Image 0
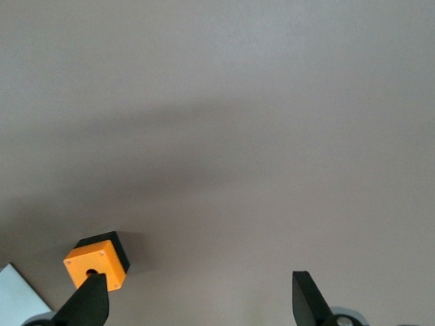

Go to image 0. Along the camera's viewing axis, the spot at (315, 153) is 51.7 centimetres out.
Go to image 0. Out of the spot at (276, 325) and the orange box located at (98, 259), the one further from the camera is the spot at (276, 325).
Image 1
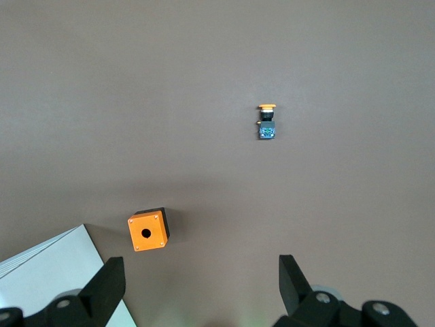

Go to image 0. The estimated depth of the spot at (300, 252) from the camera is 57.3 centimetres.
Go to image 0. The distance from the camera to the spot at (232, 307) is 61.0 centimetres.
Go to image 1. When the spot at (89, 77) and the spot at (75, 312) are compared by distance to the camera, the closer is the spot at (75, 312).
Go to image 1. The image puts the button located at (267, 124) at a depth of 59.2 centimetres.
